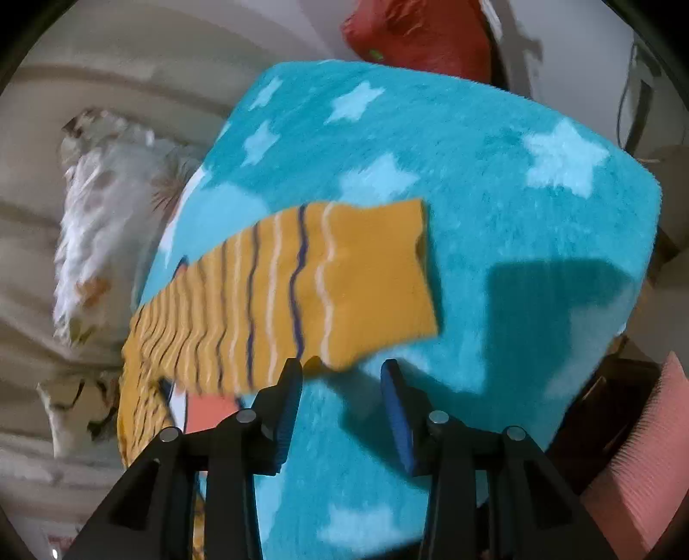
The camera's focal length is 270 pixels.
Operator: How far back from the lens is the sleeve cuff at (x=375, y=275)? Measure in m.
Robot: Looks like 0.119 m.
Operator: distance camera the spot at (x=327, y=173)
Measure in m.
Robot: I'd say 0.152 m.
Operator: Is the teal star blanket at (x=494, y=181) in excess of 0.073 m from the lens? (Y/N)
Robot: Y
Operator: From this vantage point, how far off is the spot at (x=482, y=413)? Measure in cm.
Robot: 8.6 cm, roughly.
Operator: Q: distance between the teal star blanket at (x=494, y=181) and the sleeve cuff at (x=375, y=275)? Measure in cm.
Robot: About 7.1 cm, straight-line.
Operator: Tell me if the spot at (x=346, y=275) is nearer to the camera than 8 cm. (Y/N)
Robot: N
